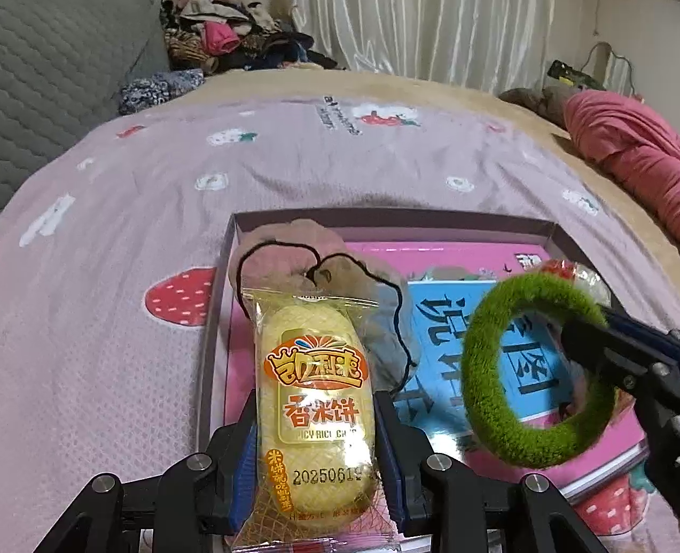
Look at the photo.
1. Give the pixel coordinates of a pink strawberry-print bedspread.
(115,247)
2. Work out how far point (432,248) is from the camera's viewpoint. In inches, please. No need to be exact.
11
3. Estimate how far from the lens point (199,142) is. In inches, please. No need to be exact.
16
